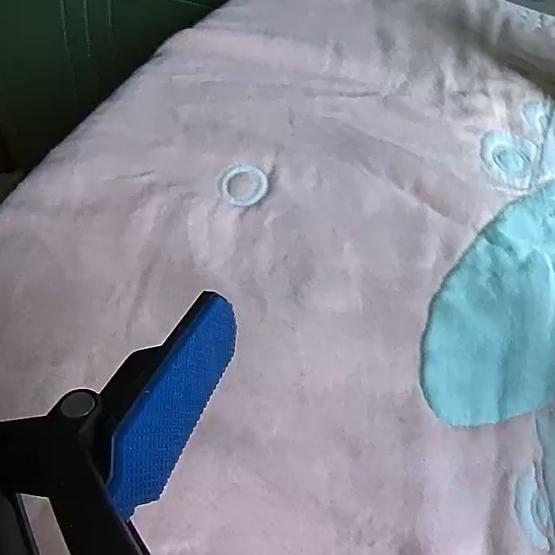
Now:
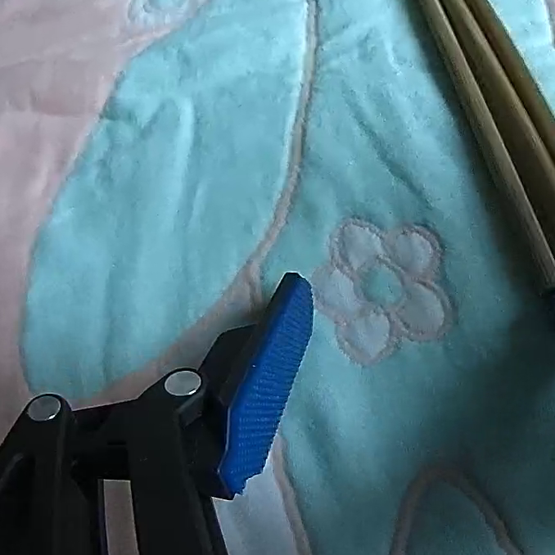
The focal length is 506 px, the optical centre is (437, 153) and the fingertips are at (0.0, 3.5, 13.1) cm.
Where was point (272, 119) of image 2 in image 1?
out of view
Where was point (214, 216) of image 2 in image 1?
out of view
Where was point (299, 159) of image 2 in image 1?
out of view
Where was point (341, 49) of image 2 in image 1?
out of view
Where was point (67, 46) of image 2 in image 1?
[437, 156]
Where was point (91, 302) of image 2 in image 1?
[489, 364]
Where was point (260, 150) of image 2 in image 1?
out of view
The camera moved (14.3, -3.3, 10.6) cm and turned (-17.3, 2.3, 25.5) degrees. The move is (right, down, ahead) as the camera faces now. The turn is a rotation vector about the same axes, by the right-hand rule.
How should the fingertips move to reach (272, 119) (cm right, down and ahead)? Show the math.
In image 1: out of view, so can't triangulate
Estimated depth: about 16.2 cm
Right of the camera: about -5.5 cm
Down from the camera: about -1.2 cm
Offset = (right, down, depth) - fingertips = (-5.5, -1.2, 16.2) - (0.0, 3.5, 13.1) = (-5.5, -4.7, 3.1) cm
Between the fingers? no
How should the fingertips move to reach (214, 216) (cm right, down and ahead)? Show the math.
In image 1: out of view, so can't triangulate
Estimated depth: about 14.0 cm
Right of the camera: about -6.7 cm
Down from the camera: about 1.9 cm
Offset = (right, down, depth) - fingertips = (-6.7, 1.9, 14.0) - (0.0, 3.5, 13.1) = (-6.7, -1.6, 0.9) cm
Between the fingers? no
